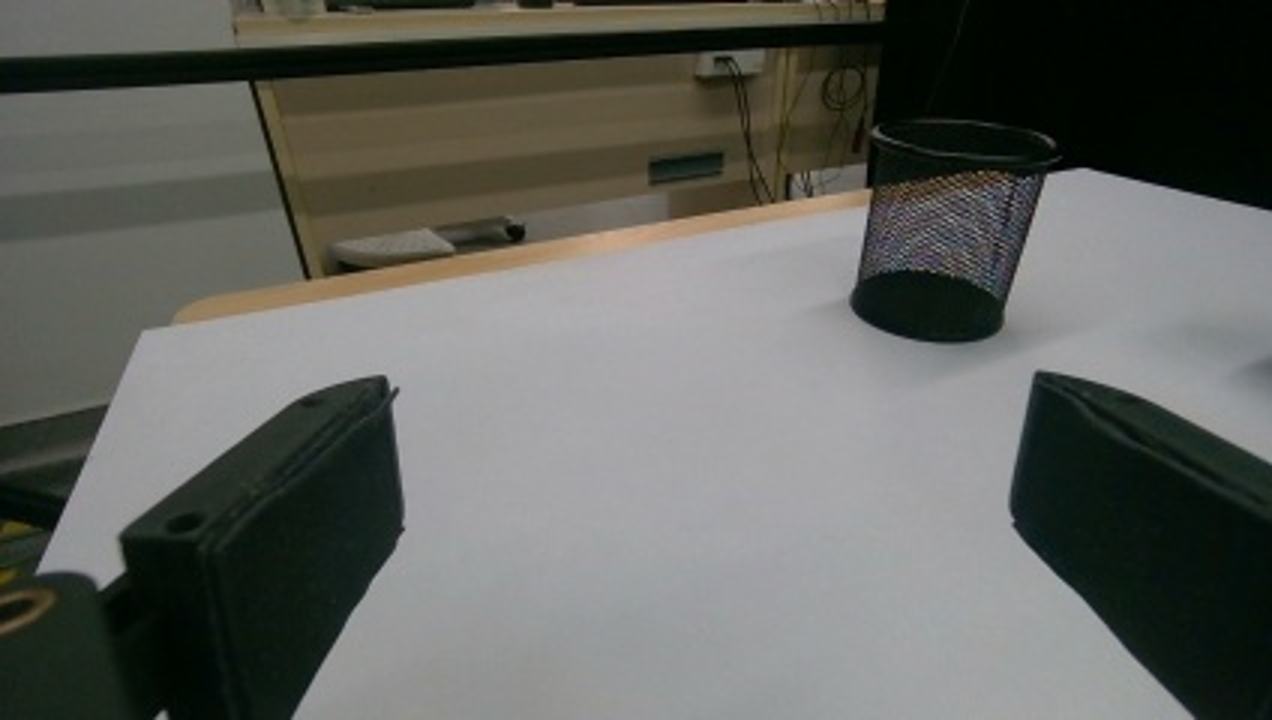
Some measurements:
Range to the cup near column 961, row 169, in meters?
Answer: 0.299 meters
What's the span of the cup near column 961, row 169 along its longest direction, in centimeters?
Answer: 12.4 centimeters
